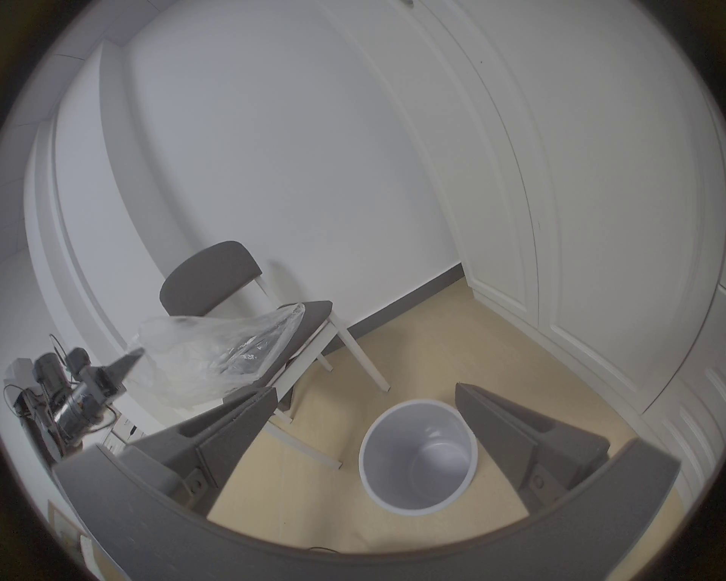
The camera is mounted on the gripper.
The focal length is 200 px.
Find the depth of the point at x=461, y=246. 0.720 m.
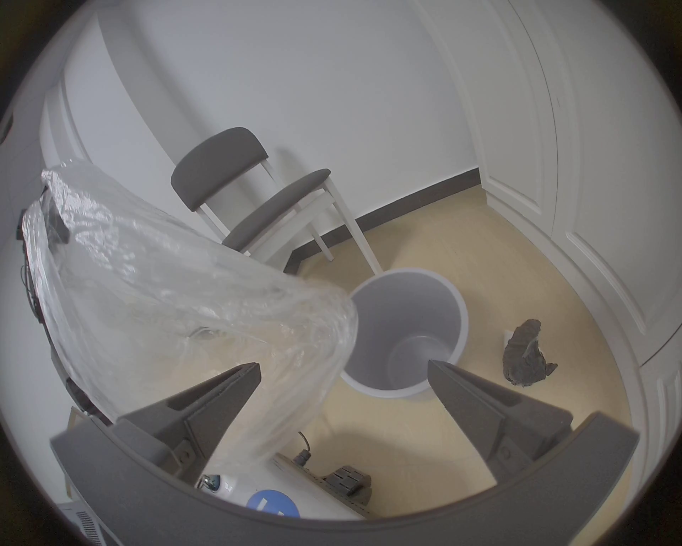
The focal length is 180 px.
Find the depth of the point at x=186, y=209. 0.667 m.
